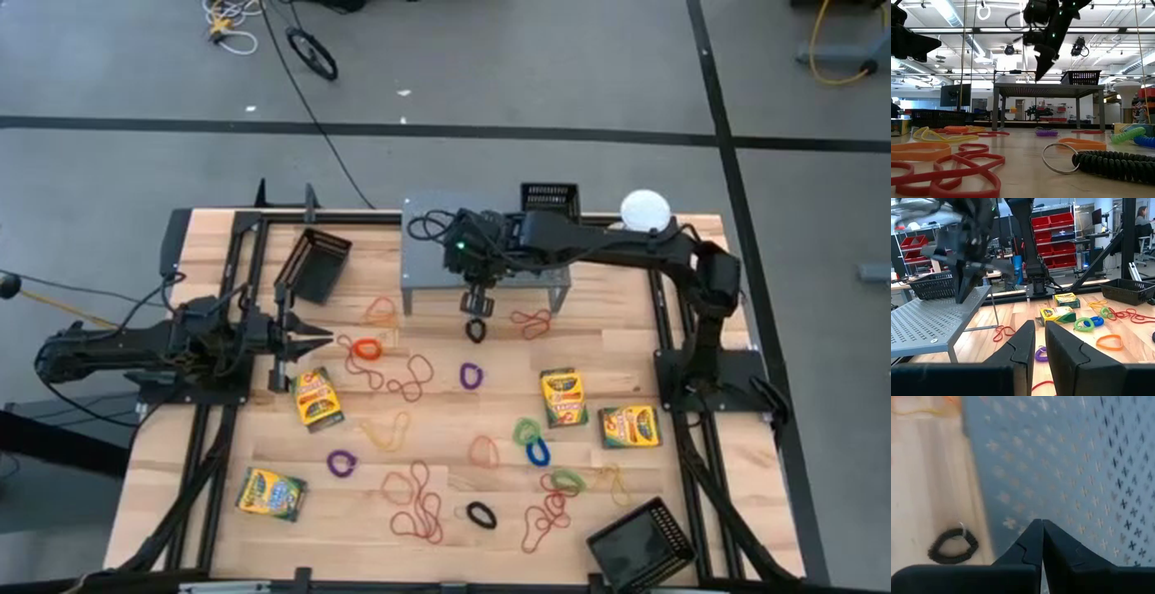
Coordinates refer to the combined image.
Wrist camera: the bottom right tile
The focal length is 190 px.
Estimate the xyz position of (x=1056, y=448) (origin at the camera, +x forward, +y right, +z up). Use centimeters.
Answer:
(13.0, 2.3, 3.1)

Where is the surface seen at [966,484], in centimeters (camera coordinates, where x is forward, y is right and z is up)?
(24.2, -7.1, 1.3)

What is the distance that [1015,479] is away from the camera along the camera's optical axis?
0.119m

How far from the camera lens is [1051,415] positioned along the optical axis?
0.128 meters

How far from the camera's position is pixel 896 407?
225mm

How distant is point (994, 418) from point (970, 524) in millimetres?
158

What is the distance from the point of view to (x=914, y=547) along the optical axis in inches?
8.78

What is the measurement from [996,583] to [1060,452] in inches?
4.38

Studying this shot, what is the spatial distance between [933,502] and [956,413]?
0.375 ft

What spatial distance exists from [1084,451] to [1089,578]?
11.1cm

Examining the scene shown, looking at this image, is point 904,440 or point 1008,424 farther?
point 904,440

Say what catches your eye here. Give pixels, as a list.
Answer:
- black coiled band [953, 545]

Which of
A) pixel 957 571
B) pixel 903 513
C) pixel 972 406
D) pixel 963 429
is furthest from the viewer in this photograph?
pixel 963 429

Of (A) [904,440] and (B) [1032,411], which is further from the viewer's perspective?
(A) [904,440]

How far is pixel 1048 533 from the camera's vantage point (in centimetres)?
8.4

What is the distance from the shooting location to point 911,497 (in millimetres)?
225

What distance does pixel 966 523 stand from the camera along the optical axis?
23.9cm

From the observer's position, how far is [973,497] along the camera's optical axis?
0.799ft
